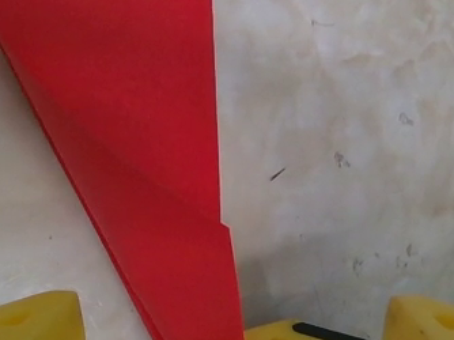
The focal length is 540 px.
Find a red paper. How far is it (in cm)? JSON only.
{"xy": [113, 61], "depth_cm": 16.3}
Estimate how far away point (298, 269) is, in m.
0.230
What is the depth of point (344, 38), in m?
0.239
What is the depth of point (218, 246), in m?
0.179
